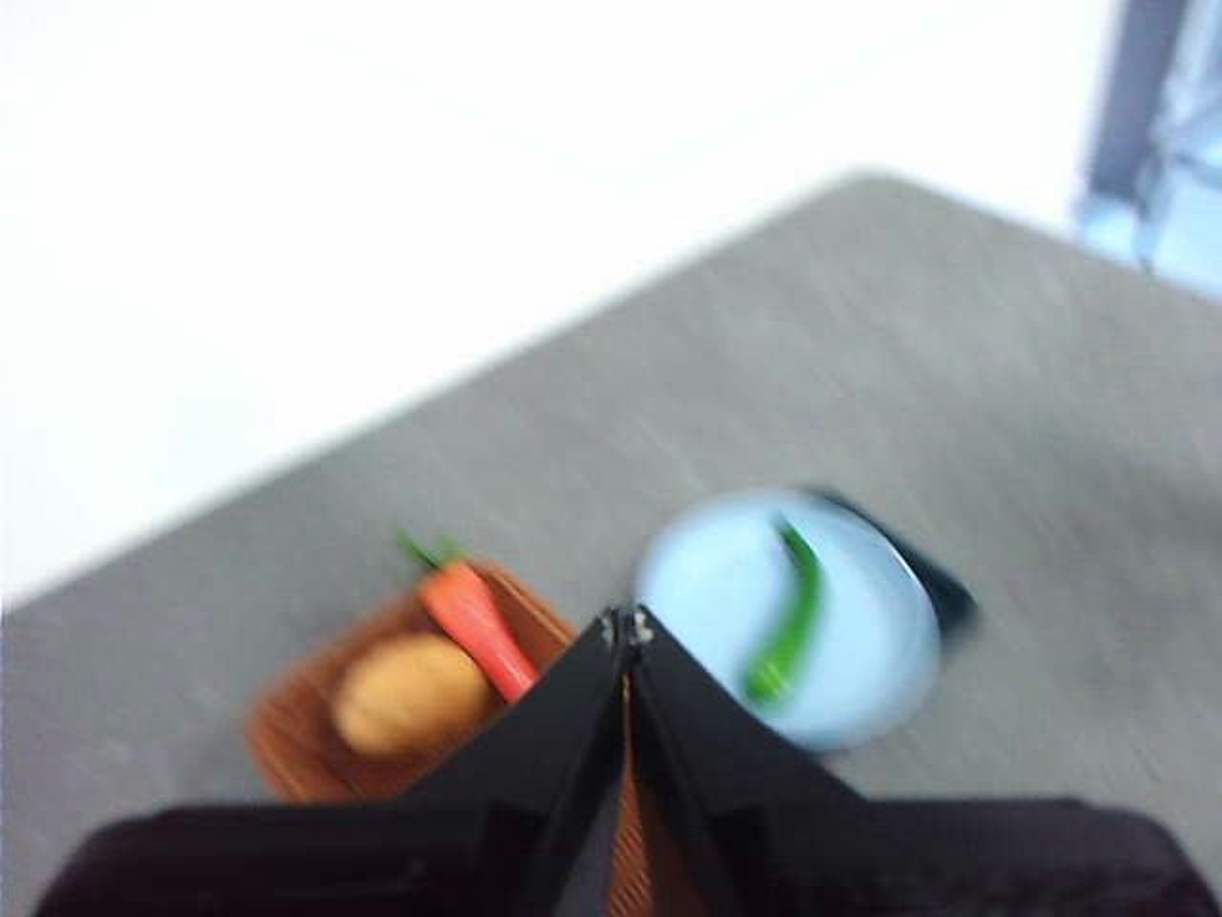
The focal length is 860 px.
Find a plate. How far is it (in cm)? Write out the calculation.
Position in the image: (715, 577)
Edge pixels: (697, 504), (906, 713)
Span in the image = sqrt((906 - 697)^2 + (713 - 504)^2) = 296 px
Physical span ≈ 23.3 cm
Distance = focal length * physical span / span in the image = 860 * 23.3 / 296 = 67.7 cm
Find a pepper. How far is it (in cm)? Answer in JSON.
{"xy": [770, 673], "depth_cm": 58.3}
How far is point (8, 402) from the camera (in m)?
0.639
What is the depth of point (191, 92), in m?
0.619
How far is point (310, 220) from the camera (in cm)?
71.6
